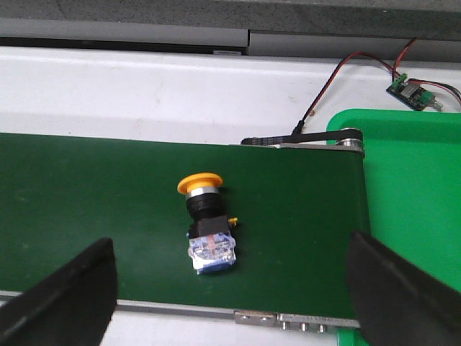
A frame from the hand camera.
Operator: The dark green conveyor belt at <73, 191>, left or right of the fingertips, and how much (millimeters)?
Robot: left by 144 mm
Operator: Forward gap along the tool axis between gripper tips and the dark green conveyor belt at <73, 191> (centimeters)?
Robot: roughly 19.3 cm
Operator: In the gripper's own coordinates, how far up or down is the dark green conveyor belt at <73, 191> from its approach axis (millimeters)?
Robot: down by 64 mm
